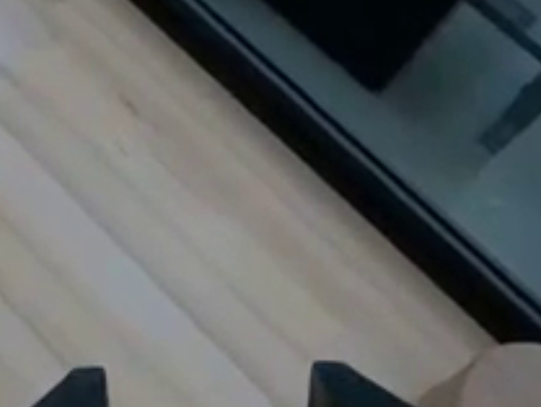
**Question:** Which is the more faraway one, pixel column 40, row 309 or pixel column 122, row 58?
**Answer:** pixel column 122, row 58

**Question:** Less than 20 centimeters from the camera: is that where pixel column 190, row 123 is? True or false?
**Answer:** false

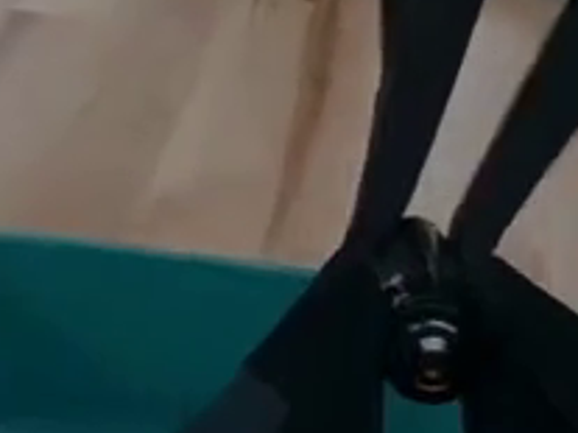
**Question:** Which is the more faraway one, pixel column 104, row 191 or pixel column 571, row 85?
**Answer:** pixel column 104, row 191

**Question:** Less than 26 centimeters from the camera: is that where pixel column 235, row 1 is? True or false?
**Answer:** false

